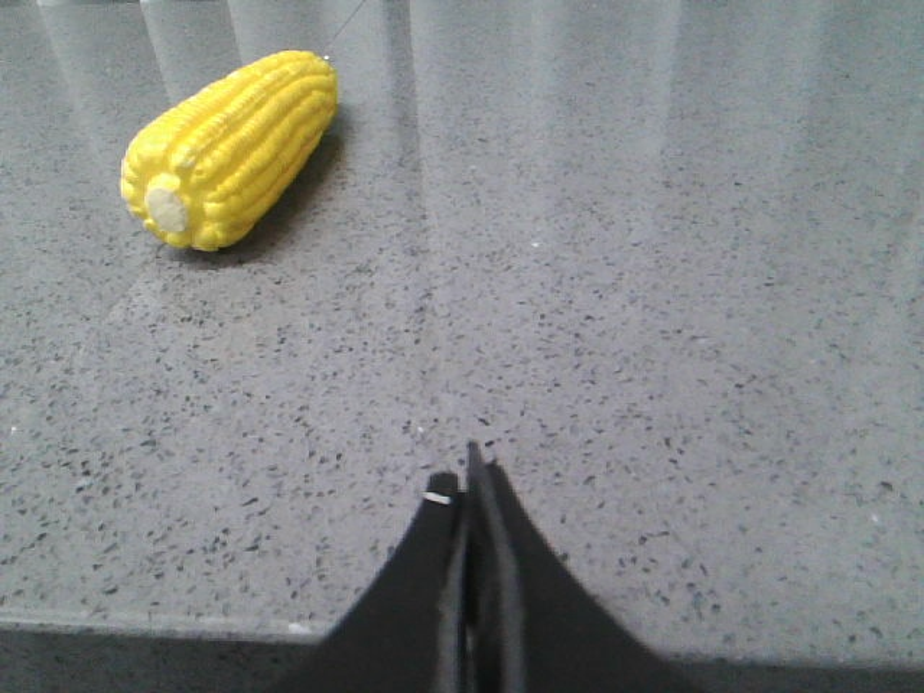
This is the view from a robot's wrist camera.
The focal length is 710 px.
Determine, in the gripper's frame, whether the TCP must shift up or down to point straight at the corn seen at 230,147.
up
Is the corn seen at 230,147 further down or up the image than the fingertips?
up
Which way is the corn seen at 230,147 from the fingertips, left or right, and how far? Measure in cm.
8.8 cm to the left
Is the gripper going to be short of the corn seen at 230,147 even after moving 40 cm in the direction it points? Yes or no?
no
